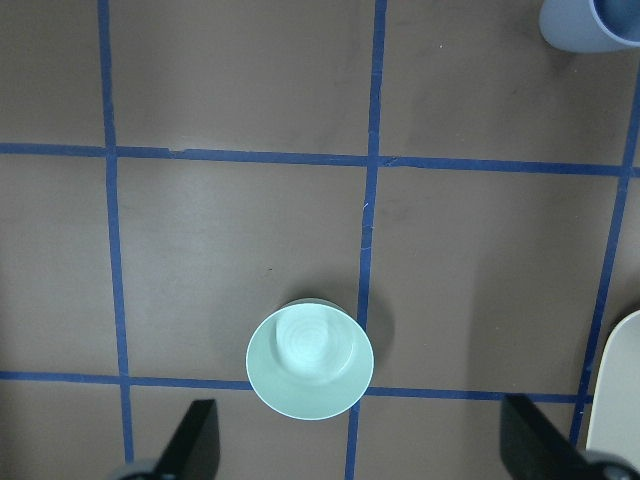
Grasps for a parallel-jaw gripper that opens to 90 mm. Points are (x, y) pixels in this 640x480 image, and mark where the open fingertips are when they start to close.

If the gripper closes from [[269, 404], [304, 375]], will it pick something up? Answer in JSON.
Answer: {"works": true}

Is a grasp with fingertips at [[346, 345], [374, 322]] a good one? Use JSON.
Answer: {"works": true}

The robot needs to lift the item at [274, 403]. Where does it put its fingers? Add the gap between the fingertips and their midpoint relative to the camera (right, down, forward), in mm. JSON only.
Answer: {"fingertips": [[344, 355], [381, 358]], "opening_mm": 37, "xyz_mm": [37, 120, 464]}

